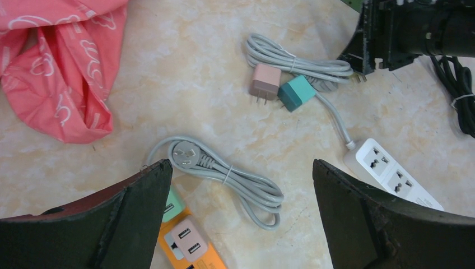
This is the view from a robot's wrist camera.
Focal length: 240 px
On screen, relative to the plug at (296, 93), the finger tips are lower.
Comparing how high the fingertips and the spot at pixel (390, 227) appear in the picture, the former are higher.
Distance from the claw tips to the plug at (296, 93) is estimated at 246 millimeters.
